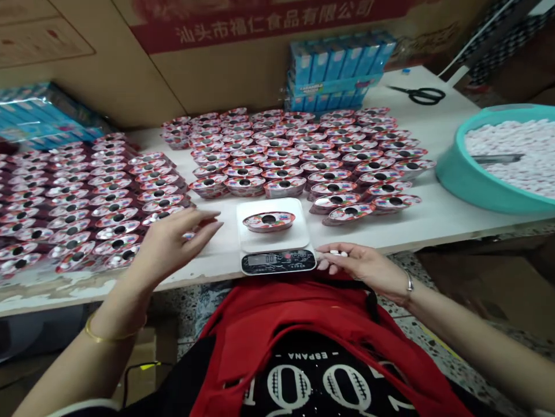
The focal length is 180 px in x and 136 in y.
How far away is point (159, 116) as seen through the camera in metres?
0.518

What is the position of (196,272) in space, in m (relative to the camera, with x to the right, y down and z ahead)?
(-0.170, 0.177, 0.365)

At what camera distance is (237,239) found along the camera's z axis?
1.250ft

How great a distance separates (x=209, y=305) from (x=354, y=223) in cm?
39.1

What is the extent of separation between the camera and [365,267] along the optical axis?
25.5 cm

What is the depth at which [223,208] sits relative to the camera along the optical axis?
1.317 ft

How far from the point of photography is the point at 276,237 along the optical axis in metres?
0.359

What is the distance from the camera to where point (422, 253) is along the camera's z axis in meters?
0.982

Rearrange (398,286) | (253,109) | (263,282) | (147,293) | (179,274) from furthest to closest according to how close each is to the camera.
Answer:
(253,109) → (263,282) → (179,274) → (398,286) → (147,293)

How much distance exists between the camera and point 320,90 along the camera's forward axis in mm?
454

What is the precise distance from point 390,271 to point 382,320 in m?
0.167

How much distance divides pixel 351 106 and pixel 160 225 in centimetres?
63.1

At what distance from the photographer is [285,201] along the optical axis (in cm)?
39.8

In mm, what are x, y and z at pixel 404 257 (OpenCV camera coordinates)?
(671, 348, 1021)

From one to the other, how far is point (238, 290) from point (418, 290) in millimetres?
317

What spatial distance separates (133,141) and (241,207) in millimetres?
493

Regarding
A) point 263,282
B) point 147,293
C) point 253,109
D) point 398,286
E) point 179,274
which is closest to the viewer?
point 147,293

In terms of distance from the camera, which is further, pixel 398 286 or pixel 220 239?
pixel 220 239

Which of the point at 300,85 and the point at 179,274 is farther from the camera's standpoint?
the point at 300,85

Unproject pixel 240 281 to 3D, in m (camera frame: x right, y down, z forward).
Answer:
(-0.086, 0.224, 0.414)

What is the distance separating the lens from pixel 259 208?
391 mm

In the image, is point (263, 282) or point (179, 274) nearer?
point (179, 274)

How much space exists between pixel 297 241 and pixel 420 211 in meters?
0.300
